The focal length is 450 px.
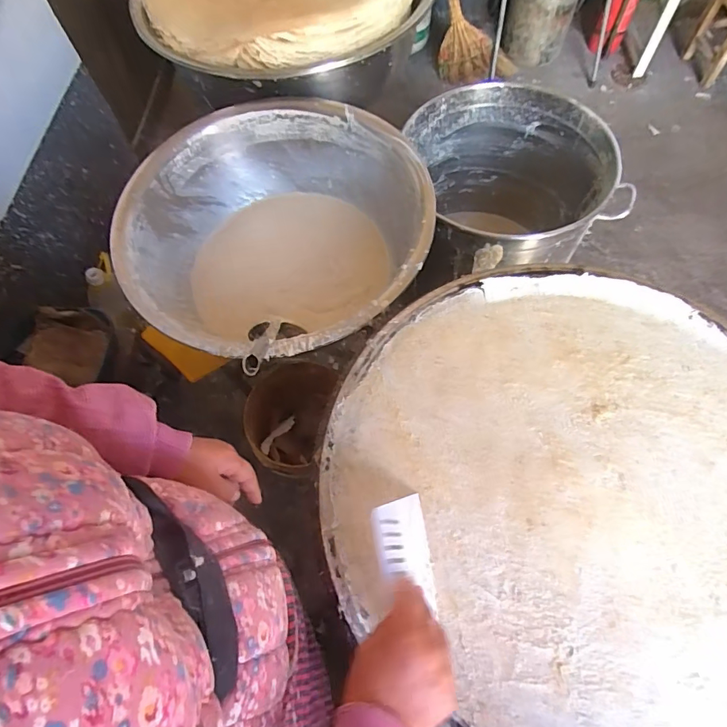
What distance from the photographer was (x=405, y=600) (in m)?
0.393

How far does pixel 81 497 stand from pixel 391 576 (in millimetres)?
298

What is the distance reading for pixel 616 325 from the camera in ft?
2.048

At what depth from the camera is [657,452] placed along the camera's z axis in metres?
0.540

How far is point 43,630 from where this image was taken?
0.534 ft

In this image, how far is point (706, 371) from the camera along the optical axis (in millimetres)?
590

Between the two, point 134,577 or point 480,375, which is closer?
point 134,577

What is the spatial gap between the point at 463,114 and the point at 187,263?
2.820 feet

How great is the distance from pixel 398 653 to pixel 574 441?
0.328 metres

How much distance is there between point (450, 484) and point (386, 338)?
0.720 feet

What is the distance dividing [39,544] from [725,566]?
622 millimetres

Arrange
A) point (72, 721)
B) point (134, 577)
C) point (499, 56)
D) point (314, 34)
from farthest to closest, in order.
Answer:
1. point (499, 56)
2. point (314, 34)
3. point (134, 577)
4. point (72, 721)

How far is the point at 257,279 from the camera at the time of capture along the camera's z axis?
967 millimetres

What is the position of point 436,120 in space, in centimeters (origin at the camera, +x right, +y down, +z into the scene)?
(19.9, -65.9, 123.0)

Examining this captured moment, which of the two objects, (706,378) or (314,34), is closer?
(706,378)

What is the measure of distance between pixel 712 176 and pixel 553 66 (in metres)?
0.835

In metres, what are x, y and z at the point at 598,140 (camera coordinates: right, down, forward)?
(0.587, -0.556, 1.131)

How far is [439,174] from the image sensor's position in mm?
1429

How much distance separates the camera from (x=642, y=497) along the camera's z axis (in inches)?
20.40

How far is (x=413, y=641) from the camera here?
36.1 cm

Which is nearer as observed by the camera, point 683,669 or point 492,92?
point 683,669

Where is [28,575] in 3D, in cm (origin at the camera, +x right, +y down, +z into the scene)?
(-12.3, 7.8, 16.7)

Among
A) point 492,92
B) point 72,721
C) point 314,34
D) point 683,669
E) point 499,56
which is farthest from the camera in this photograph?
point 499,56
